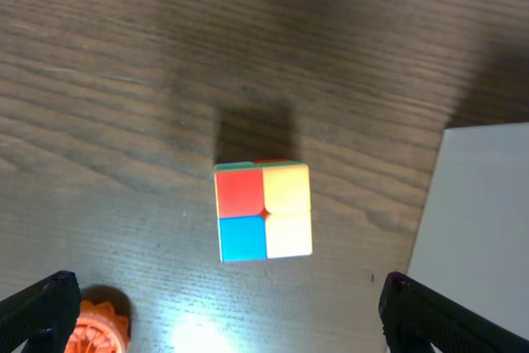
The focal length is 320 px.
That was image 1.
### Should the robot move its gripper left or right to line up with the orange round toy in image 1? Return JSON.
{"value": "left"}

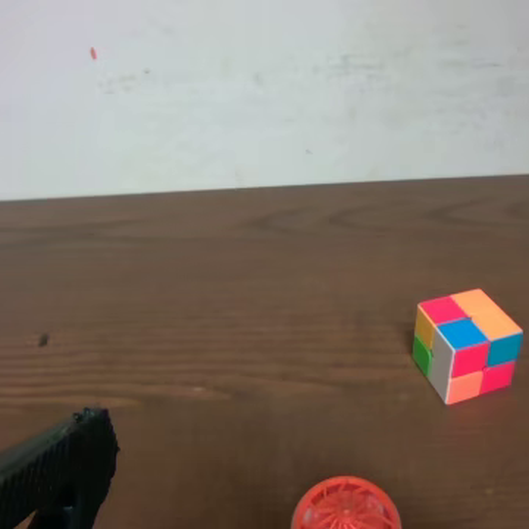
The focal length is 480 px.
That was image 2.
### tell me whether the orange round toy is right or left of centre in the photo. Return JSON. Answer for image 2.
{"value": "right"}

